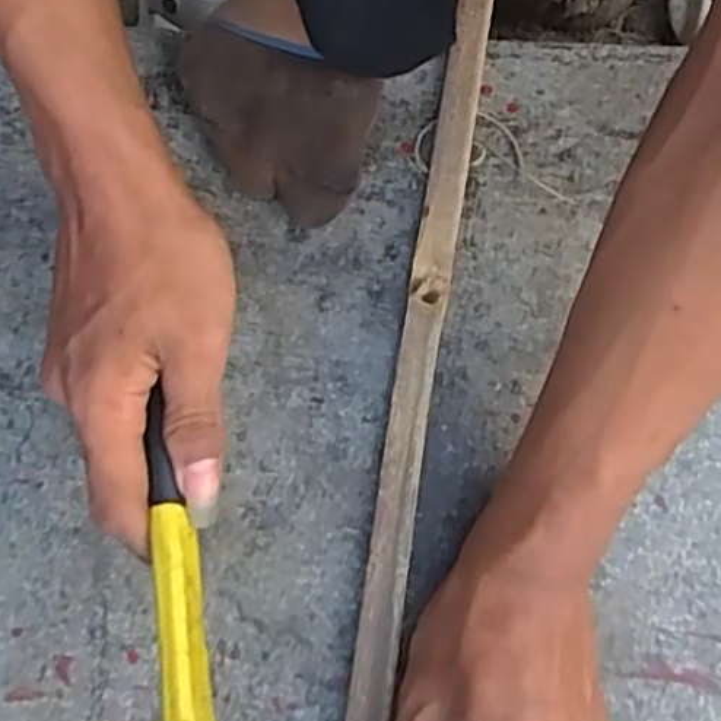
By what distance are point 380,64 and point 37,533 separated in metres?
0.26

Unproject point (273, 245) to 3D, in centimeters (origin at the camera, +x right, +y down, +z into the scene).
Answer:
(-4.1, -5.9, 42.4)

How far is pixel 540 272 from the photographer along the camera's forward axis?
0.41 m

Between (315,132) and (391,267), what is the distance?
0.243 feet

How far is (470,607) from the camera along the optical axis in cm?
34.1

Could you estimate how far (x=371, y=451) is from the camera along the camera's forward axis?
40.7 centimetres

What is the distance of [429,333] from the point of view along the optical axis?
1.317ft

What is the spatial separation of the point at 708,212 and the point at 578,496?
110mm

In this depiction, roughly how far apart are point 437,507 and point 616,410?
0.410ft

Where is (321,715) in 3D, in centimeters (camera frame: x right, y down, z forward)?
(-1.4, 13.6, 39.1)

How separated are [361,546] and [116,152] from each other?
0.648 feet

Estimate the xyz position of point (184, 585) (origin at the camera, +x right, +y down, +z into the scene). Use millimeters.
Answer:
(-59, 72, 322)

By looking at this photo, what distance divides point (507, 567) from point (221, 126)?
0.23 meters

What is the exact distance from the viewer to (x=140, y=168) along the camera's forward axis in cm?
31.3

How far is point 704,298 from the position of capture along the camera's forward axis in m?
0.27

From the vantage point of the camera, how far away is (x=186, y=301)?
313 mm

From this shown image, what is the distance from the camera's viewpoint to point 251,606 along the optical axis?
39.9cm

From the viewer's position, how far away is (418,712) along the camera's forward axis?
0.35 meters
